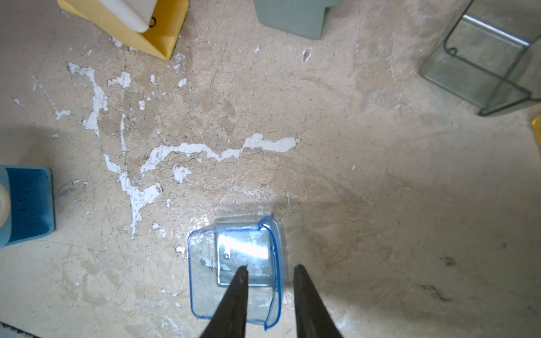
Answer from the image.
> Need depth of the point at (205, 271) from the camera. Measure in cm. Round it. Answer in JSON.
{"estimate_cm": 15}
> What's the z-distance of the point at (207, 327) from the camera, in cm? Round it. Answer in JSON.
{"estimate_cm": 6}
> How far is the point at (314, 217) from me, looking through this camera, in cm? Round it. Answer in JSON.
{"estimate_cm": 14}
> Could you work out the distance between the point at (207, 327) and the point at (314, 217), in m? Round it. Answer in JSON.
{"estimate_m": 0.09}
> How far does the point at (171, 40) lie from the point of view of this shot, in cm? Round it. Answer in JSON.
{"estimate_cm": 15}
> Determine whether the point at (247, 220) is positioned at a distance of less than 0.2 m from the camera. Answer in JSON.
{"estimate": true}
